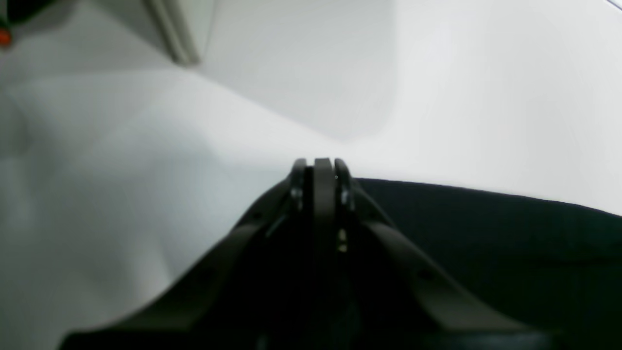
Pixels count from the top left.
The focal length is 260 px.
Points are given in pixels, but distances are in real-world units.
1. Judging from the image, how far is pixel [25, 226] from pixel [31, 321]?
6.1 centimetres
2. Judging from the image, how far is pixel [73, 297] from pixel [203, 136]?
13.2 centimetres
3. Judging from the image, how far is pixel [223, 114] from pixel [163, 267]?
11.8 centimetres
4. Distance of pixel [223, 114] from the lens?
20.8 centimetres
5. I'd like the distance from the camera to pixel [203, 136].
20.2 centimetres
6. Give the depth of pixel [163, 267] relative to the camera.
17.4 centimetres
